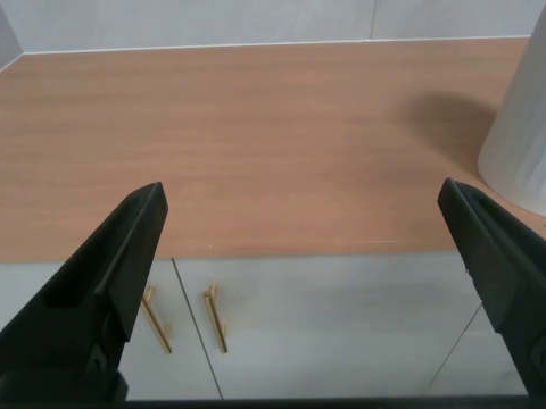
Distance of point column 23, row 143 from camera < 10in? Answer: No.
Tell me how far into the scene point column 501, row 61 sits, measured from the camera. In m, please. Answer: 0.768
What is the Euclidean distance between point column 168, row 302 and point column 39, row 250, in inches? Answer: 6.5
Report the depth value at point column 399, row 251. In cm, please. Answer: 40.1
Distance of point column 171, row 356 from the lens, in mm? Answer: 616
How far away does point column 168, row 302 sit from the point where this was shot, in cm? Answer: 48.7
